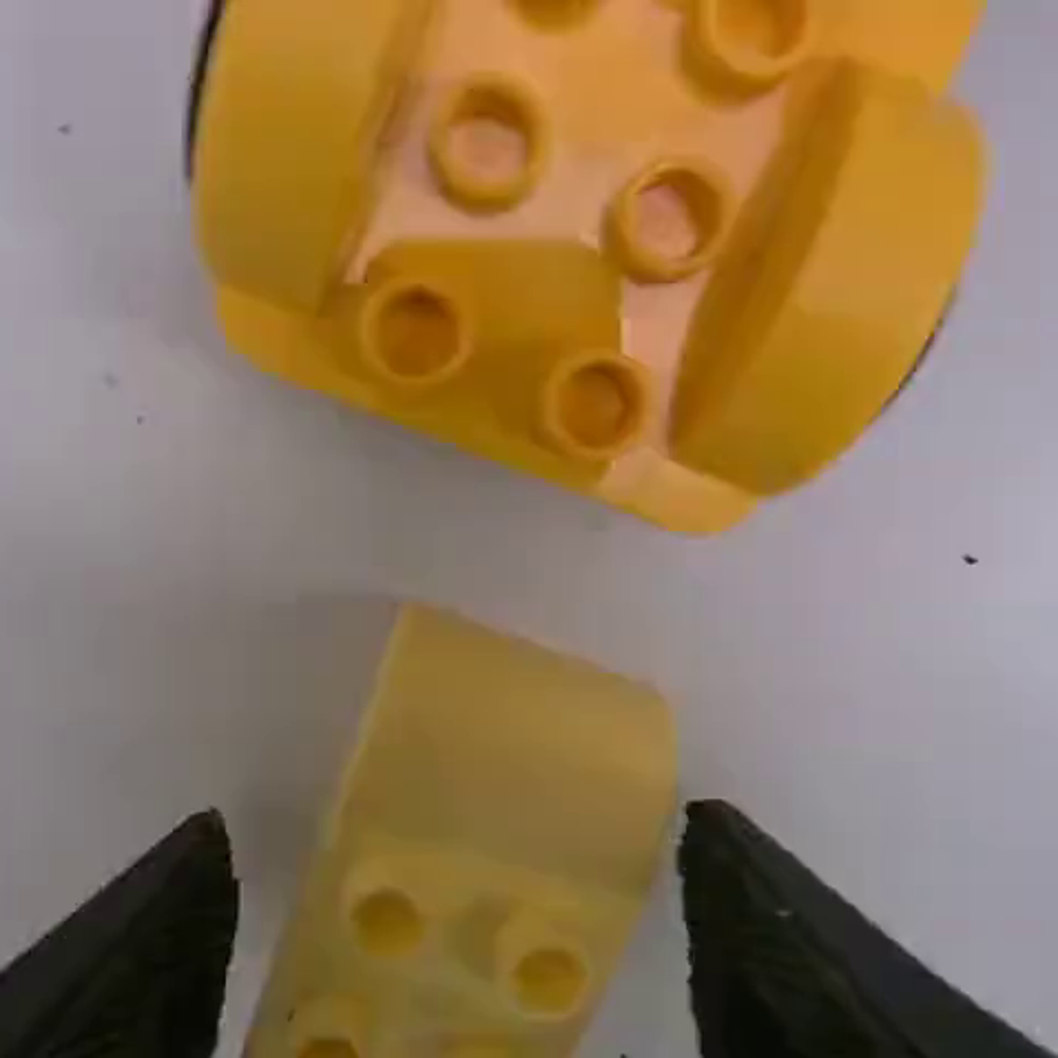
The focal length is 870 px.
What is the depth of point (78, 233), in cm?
9.0
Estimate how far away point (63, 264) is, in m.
0.09
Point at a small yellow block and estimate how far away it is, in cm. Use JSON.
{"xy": [507, 762], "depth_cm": 8.6}
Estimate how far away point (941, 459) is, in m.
0.10
